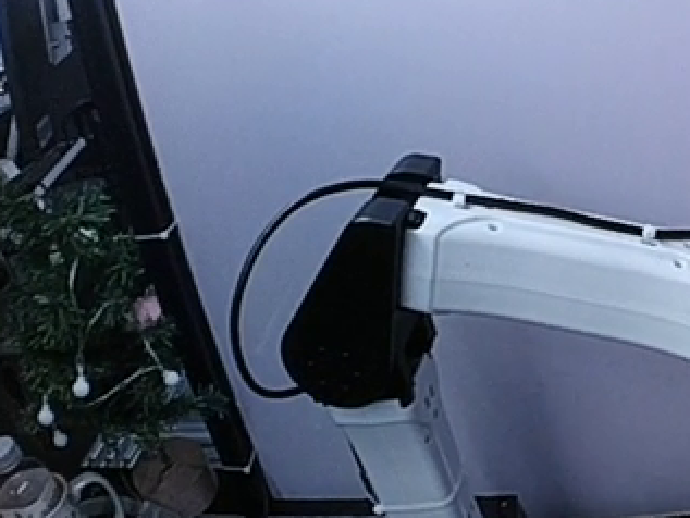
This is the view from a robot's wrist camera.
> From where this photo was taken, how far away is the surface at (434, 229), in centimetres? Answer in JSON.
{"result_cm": 36.8}
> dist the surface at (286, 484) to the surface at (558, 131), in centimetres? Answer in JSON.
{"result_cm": 49.7}
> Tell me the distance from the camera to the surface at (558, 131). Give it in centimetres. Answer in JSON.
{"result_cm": 56.9}
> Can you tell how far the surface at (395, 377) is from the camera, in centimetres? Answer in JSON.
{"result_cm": 39.9}
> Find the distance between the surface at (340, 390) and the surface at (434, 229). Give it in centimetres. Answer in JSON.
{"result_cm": 10.6}
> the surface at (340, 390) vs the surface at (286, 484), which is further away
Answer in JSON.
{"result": "surface at (286, 484)"}
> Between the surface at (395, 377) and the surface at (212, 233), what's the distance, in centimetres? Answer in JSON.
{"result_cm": 32.8}
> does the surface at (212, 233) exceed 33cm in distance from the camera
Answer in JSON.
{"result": true}
